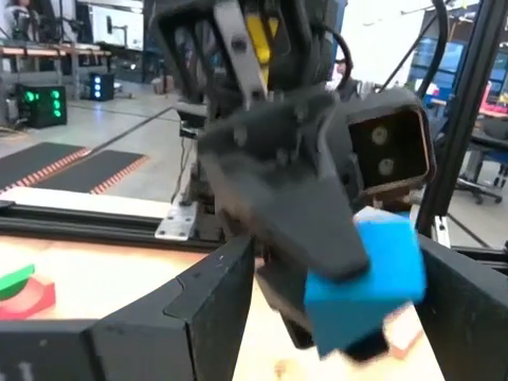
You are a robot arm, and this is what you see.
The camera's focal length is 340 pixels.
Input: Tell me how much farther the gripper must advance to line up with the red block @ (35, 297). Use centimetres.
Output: That'd be 21.1 cm.
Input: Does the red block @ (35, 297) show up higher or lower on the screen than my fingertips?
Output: The red block @ (35, 297) is lower in the 2D image.
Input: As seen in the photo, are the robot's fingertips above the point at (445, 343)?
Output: Yes.
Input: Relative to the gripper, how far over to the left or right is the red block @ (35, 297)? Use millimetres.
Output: Around 293 mm left.
